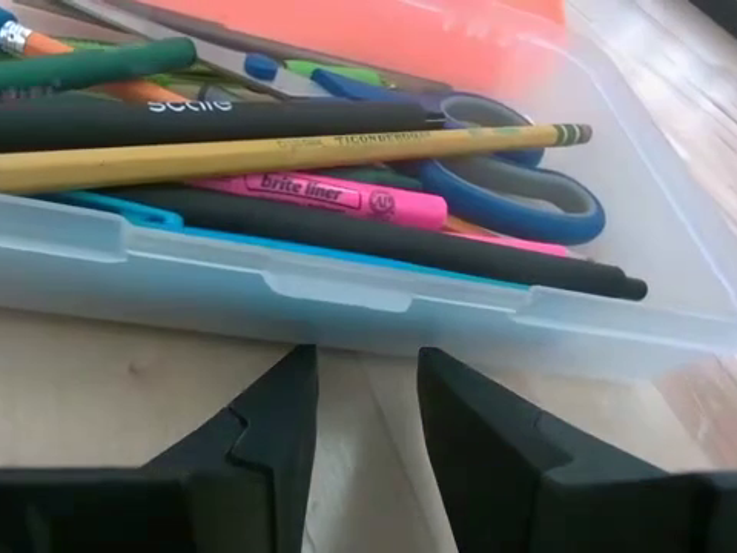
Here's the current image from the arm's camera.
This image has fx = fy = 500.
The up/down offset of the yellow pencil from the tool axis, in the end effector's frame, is 0.043 m up.
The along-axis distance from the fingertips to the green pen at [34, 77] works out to 0.027 m.
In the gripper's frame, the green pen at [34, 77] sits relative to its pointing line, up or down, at 0.059 m up.
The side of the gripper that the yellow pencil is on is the left.
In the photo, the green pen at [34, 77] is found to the left of the gripper.
